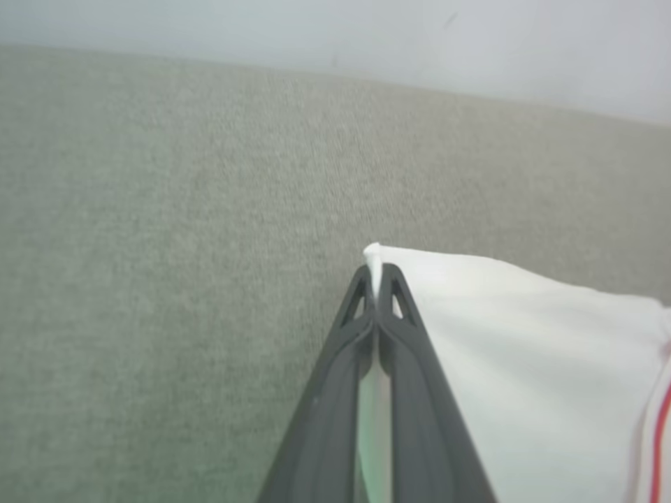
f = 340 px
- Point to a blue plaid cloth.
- I don't see the blue plaid cloth anywhere in the frame.
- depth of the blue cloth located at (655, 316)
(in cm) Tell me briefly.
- I can't find the blue cloth in this picture.
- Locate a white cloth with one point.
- (518, 349)
